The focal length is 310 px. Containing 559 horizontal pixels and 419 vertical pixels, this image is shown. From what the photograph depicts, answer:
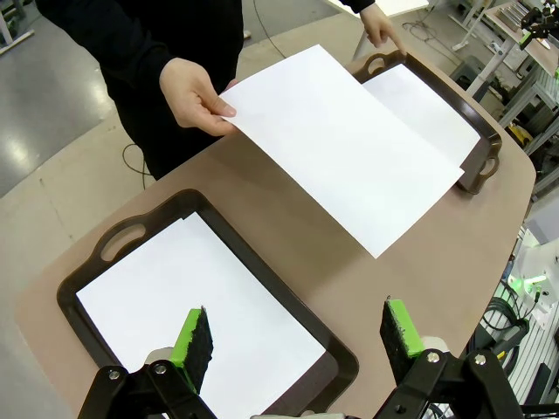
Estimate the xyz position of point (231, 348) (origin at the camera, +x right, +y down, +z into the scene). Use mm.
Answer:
(-76, 178, 428)

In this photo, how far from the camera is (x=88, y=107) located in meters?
1.55

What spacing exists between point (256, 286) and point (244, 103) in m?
0.27

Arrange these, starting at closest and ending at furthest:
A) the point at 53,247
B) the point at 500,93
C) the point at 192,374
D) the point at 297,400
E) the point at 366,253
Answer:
the point at 192,374
the point at 297,400
the point at 366,253
the point at 53,247
the point at 500,93

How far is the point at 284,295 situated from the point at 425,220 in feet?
1.06

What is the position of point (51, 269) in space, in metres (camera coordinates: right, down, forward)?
(-0.380, 0.071, 0.413)

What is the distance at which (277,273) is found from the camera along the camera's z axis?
483 mm

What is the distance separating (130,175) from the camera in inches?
57.05

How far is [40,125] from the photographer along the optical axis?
4.775 ft

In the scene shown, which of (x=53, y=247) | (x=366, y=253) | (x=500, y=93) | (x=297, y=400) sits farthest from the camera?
(x=500, y=93)

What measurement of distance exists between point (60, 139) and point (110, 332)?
1614 millimetres

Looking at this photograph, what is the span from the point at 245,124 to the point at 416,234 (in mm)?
376

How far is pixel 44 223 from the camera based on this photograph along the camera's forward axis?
1.27 meters

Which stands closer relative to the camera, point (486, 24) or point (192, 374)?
point (192, 374)

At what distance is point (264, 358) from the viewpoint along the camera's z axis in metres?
0.43

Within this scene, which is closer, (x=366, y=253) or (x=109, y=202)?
(x=366, y=253)

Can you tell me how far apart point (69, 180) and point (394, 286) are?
1.61 meters

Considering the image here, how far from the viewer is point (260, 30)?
2.06 m

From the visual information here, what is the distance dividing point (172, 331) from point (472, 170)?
0.71m

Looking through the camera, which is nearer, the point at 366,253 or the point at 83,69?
the point at 366,253

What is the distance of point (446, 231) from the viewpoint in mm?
579

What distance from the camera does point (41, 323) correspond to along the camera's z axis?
0.38 m

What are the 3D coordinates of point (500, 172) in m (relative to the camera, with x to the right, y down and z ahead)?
(0.568, -0.141, 0.687)
